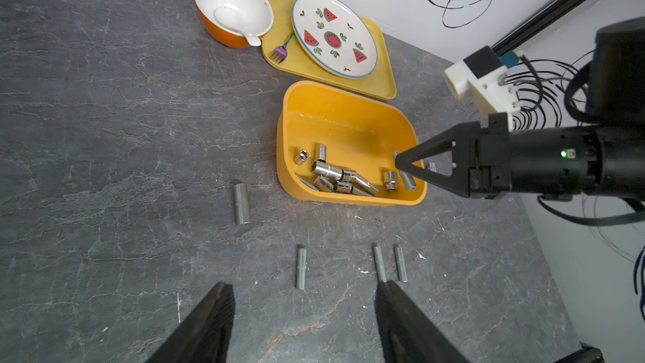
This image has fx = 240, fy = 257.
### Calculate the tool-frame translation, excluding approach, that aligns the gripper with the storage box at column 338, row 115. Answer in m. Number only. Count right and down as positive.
(0.060, 0.037)

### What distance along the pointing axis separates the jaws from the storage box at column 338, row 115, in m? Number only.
0.334

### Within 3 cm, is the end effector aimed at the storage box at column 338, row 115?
No.

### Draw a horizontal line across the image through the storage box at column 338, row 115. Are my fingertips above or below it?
Below.

